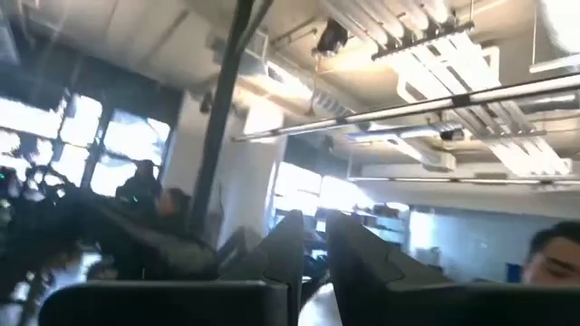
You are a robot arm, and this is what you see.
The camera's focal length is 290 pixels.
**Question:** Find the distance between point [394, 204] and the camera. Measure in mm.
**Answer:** about 5227 millimetres

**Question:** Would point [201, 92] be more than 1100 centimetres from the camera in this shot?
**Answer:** no

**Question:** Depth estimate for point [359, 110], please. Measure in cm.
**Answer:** about 406 centimetres

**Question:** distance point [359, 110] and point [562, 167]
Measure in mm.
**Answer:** about 2628 millimetres

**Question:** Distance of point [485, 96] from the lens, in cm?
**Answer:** about 205 centimetres

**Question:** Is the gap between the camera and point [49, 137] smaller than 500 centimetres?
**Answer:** yes

